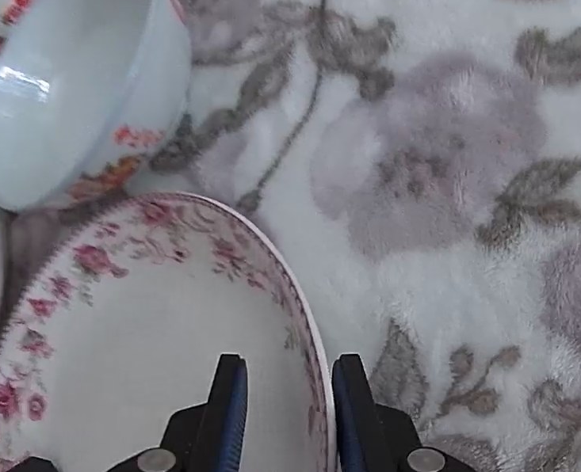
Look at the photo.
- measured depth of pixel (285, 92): 17.3 cm
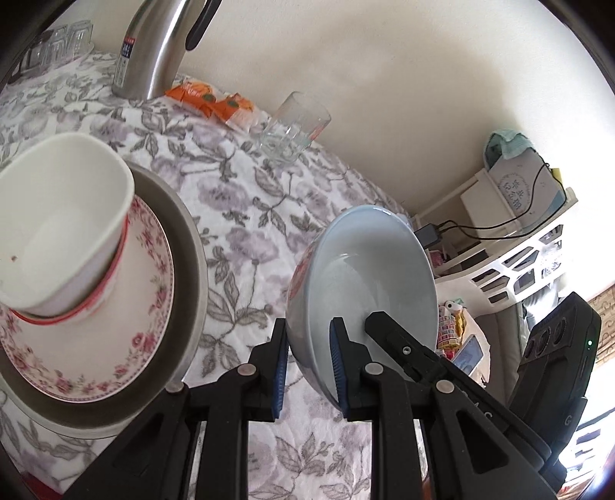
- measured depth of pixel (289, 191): 37.2 cm
